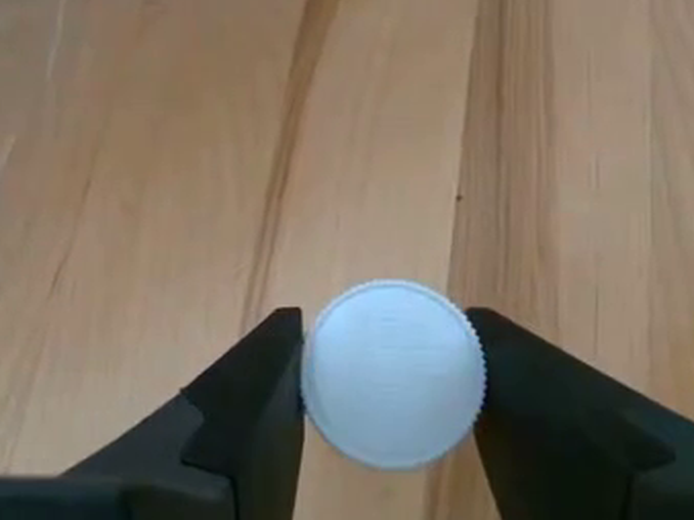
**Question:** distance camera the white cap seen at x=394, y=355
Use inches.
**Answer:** 3.5 in.

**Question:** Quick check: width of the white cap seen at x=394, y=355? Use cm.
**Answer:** 2.4 cm.

